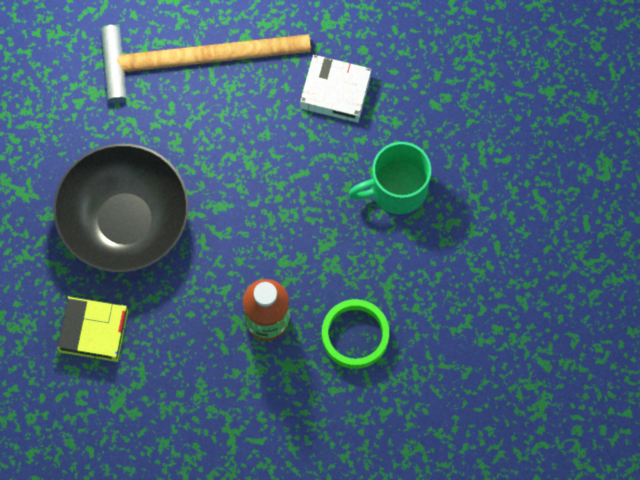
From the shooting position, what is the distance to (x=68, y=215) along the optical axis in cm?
276.4

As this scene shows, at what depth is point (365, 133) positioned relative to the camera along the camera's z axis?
9.291 feet

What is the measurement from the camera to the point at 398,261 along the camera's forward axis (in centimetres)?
277.8

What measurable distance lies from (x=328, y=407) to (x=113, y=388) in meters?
0.297

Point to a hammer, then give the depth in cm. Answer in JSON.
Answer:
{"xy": [185, 56], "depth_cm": 283.8}

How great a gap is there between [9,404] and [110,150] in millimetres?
380

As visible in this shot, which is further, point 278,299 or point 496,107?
point 496,107

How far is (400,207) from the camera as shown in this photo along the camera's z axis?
2768mm

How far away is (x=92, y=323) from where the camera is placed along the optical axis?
271.9 centimetres

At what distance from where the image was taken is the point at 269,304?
2.621 metres

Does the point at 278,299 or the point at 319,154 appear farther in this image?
the point at 319,154

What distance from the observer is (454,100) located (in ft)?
9.342

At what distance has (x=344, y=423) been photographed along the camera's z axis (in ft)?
8.894

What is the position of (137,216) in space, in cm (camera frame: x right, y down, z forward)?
(-25.8, -3.3, 279.0)

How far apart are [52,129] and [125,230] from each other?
0.187 meters

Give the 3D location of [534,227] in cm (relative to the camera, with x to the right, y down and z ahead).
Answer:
(30.3, -1.8, 279.3)

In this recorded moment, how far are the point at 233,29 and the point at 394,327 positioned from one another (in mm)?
502

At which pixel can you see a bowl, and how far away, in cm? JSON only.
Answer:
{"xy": [121, 207], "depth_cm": 279.3}
